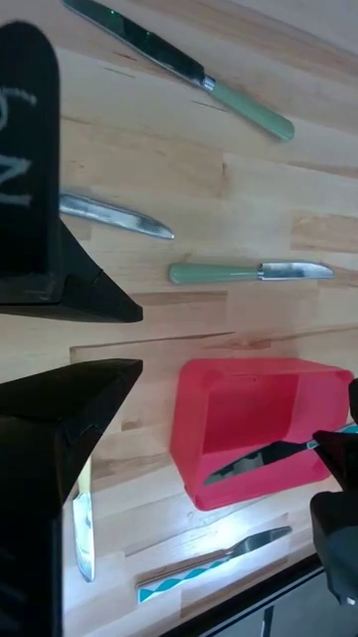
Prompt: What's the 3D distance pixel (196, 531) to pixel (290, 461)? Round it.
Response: Around 5 inches

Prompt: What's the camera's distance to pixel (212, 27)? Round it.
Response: Around 11 inches

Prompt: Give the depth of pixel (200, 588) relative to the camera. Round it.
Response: Around 15 inches

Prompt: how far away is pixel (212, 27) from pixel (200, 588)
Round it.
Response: Around 23 inches

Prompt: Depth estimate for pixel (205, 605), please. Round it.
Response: Around 16 inches

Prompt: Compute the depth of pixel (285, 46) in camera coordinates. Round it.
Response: Around 12 inches

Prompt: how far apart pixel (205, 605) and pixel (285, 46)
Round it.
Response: Around 25 inches

